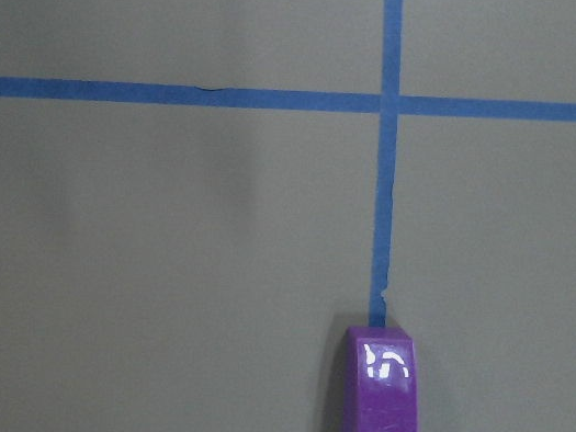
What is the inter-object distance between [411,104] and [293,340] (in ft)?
0.476

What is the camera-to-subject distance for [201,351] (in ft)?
0.922

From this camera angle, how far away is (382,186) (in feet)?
0.926

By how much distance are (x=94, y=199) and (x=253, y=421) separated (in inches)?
5.96

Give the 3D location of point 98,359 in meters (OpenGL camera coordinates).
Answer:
(-0.104, -0.078, -0.276)

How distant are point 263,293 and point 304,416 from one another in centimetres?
7.5

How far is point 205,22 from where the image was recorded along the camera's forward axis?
10.47 inches

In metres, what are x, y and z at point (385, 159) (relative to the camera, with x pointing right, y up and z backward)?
(0.053, 0.031, -0.281)

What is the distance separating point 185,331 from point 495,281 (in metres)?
0.176

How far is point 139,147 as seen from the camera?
10.58 inches

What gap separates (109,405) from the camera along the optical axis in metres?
0.279

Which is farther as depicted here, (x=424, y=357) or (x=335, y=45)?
(x=424, y=357)

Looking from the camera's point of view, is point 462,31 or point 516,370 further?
point 516,370

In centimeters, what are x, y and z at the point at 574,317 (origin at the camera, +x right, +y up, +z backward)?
(16.5, -5.9, -29.9)

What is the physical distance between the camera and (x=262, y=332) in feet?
0.929

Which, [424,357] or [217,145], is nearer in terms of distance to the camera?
[217,145]

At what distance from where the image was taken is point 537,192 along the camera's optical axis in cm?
29.1

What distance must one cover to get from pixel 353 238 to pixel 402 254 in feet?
0.095

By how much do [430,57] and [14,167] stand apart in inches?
9.01

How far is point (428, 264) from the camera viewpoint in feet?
0.947

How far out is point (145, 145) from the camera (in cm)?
26.9
